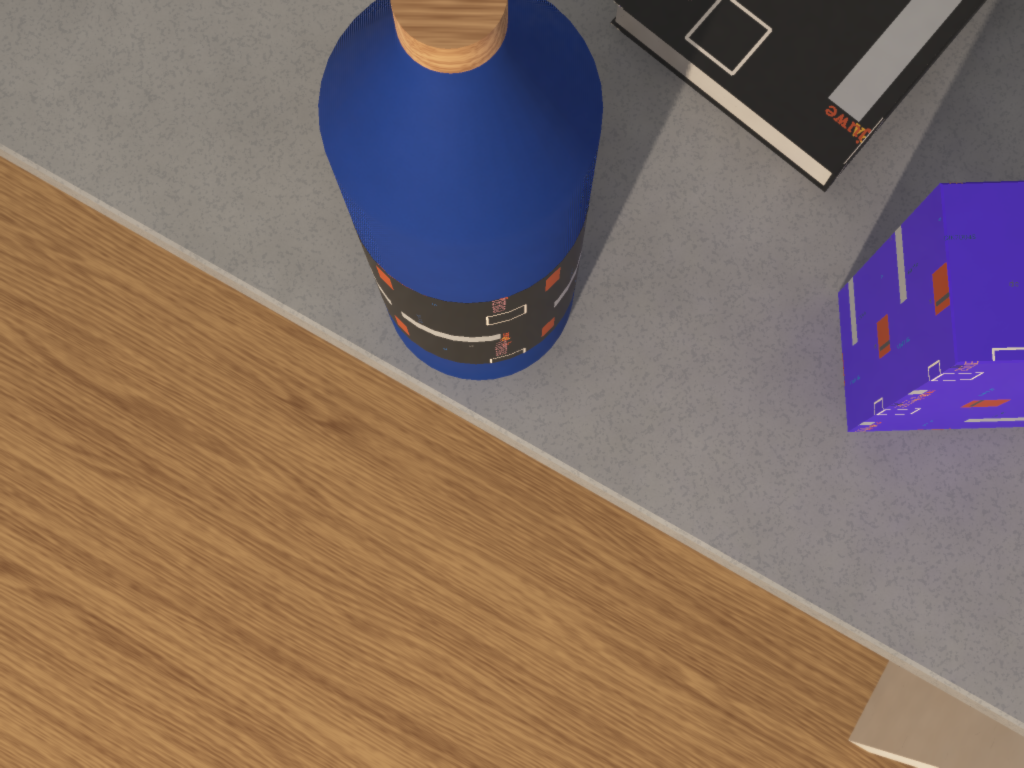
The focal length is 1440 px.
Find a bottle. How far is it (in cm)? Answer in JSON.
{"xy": [466, 171], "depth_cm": 41.2}
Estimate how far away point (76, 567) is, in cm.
126.8
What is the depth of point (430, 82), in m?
0.386
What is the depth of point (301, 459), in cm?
128.4
